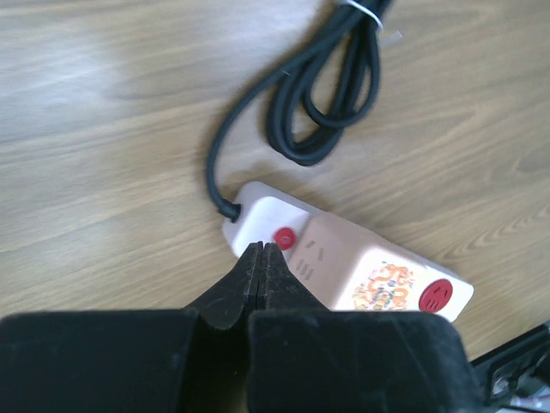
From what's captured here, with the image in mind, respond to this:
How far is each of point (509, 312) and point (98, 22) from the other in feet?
1.64

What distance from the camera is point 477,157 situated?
0.29 metres

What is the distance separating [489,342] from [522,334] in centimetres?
6.2

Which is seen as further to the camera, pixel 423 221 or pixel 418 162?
pixel 423 221

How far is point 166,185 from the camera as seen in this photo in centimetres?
20.9

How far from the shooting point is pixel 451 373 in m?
0.03

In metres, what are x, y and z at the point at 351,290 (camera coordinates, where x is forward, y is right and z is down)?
(0.171, 0.038, 0.040)

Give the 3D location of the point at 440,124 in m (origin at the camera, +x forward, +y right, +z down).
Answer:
(0.266, 0.130, -0.069)

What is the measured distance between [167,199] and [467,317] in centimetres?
35.8

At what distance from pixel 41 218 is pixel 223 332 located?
0.20 m

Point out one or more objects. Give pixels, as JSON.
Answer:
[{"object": "black cord", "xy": [209, 172]}]

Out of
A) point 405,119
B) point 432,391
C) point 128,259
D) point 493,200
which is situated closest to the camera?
point 432,391

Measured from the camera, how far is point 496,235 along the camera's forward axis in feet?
1.13

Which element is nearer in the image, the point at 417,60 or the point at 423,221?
the point at 417,60

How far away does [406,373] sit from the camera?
30 millimetres

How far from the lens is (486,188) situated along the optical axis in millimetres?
313

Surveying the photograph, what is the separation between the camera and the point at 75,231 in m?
0.20

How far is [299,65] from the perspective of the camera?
197mm
